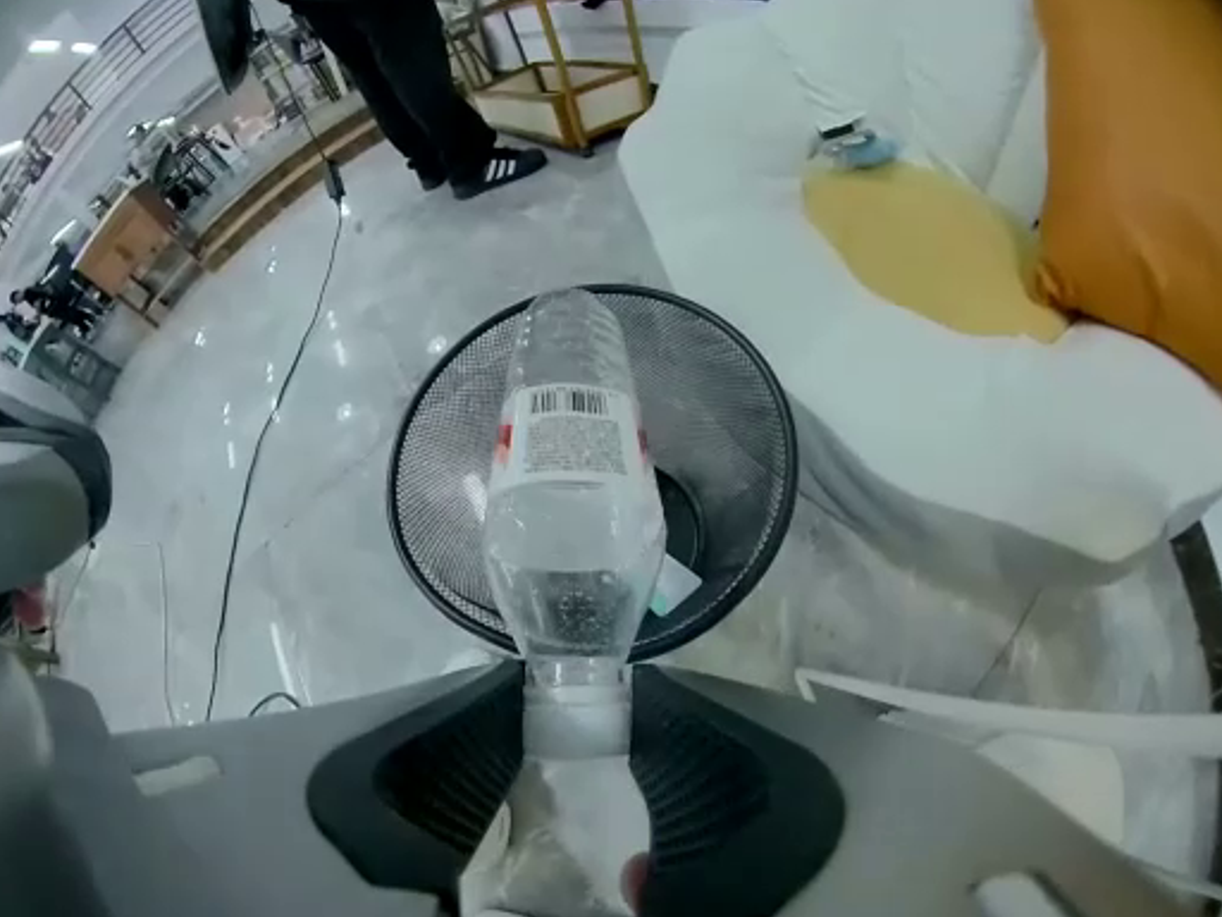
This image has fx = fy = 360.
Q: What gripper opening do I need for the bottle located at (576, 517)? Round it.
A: 6 centimeters
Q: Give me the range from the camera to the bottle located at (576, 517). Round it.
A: 12 centimeters
